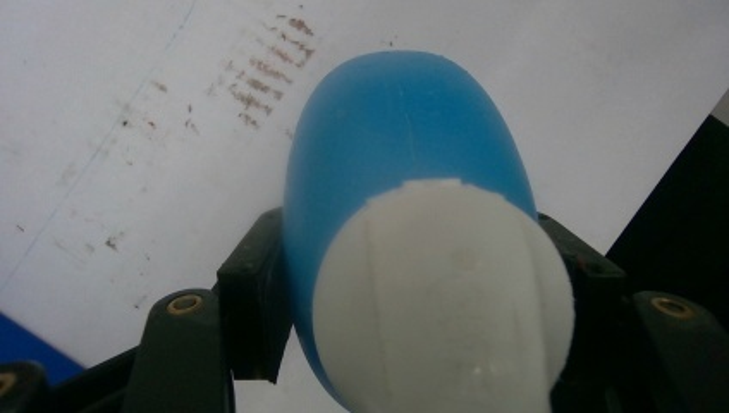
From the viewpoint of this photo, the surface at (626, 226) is 241 mm away.
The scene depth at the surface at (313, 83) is 231 mm.
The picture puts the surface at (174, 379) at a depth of 53 mm.
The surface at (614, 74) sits 232 mm from the camera.
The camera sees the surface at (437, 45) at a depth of 231 mm.
